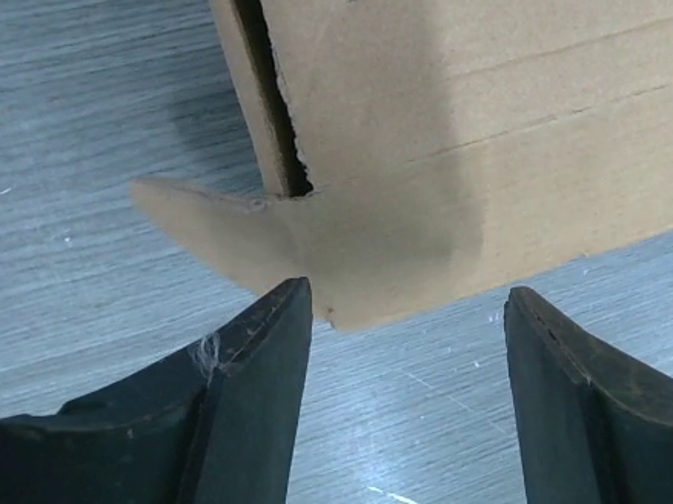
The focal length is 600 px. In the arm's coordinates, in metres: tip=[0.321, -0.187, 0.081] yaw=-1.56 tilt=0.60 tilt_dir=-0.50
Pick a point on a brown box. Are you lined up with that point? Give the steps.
Brown box: at (513, 62)
Going straight down, the gripper lands at: (391, 271)
Error right in the picture ≈ 0.027 m
Error up in the picture ≈ 0.053 m
Picture right, in the arm's axes = (cos(yaw), sin(yaw)) = (cos(-1.56), sin(-1.56)) = (0.011, -1.000)
Picture up, in the arm's axes = (-sin(yaw), cos(yaw)) = (1.000, 0.011)
Move = error right · picture right + error up · picture up = 0.027 · (0.011, -1.000) + 0.053 · (1.000, 0.011) = (0.053, -0.026) m
Goal = tip + move = (0.321, -0.187) + (0.053, -0.026) = (0.374, -0.213) m
Distance to move = √(0.053² + (-0.026)²) = 0.059 m
Lined up (within 0.02 m)? 0.059 ≥ 0.02, so no
